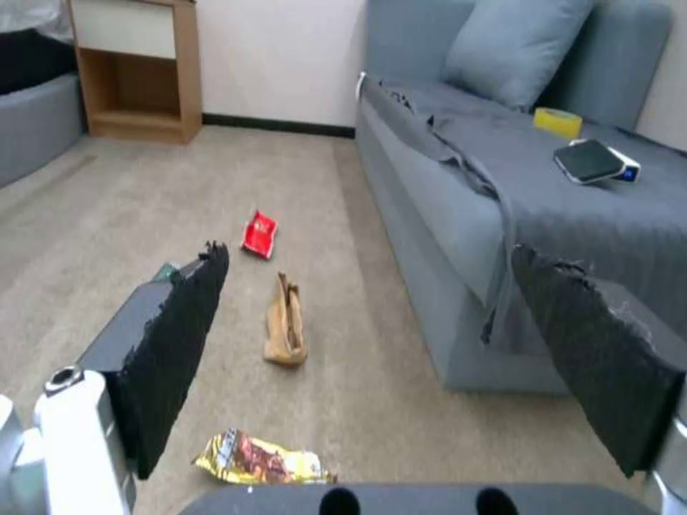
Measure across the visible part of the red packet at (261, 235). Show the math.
Actual size ≈ 8.0 cm
Edge pixels: (246, 227), (273, 241)
Size in the image = √((273 - 246)² + (241 - 227)²) = 30 px
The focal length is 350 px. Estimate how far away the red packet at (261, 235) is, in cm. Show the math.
Distance = focal length · actual size / size in the image = 350 · 8.0 / 30 = 93.3 cm
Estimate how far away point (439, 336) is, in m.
0.684
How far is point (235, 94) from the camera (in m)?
1.816
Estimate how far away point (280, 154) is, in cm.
161.7
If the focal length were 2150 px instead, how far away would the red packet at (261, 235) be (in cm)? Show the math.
Distance = focal length · actual size / size in the image = 2150 · 8.0 / 30 = 573.3 cm
